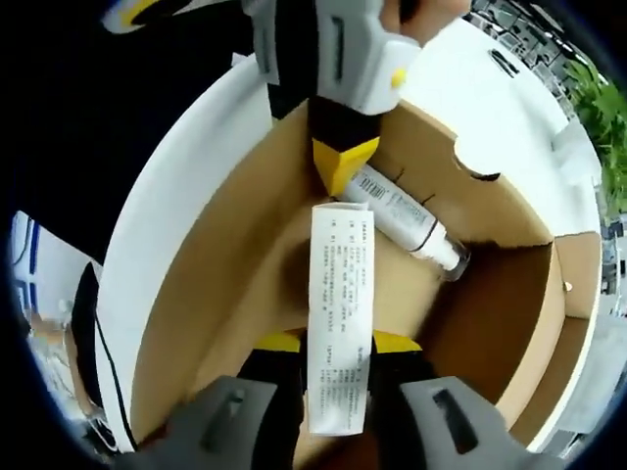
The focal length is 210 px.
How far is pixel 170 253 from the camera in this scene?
5.73 inches

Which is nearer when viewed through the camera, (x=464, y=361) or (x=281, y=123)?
(x=281, y=123)

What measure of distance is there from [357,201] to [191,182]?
0.503ft

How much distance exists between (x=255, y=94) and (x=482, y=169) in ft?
0.905

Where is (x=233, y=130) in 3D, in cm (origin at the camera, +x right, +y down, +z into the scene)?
(-9.5, -10.9, 17.1)

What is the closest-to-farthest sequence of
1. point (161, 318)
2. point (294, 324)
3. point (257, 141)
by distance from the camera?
point (161, 318), point (294, 324), point (257, 141)

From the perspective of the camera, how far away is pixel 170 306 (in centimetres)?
6.6

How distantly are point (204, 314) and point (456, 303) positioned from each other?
17.9cm

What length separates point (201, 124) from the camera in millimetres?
171

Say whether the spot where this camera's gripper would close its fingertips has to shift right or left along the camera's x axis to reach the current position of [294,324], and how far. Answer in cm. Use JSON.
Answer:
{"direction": "left", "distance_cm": 3.6}

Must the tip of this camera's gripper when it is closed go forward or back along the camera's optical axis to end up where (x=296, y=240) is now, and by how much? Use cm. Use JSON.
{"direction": "forward", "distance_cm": 2.3}

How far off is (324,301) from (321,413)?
2.27 inches

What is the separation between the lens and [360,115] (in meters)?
0.071

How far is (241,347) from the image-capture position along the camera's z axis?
0.437 feet

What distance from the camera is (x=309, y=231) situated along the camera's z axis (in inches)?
6.03

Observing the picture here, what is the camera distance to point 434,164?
0.096 m

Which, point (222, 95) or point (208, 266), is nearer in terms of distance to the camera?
point (208, 266)

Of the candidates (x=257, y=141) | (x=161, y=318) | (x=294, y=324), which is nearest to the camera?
(x=161, y=318)

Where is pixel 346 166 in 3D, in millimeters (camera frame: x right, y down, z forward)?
(9, -35, 95)

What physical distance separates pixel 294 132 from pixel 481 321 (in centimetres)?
15.6

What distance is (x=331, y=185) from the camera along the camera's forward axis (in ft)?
0.363

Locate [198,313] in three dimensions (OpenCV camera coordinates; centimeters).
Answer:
(-7.2, 4.1, 9.2)

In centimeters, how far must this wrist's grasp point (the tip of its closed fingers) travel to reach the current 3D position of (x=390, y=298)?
4.2

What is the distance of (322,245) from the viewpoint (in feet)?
0.294

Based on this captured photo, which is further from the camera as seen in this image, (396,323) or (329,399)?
(396,323)

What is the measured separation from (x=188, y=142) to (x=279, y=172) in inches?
6.46

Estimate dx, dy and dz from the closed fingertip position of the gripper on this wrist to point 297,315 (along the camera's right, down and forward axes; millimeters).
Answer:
(-34, 0, 13)
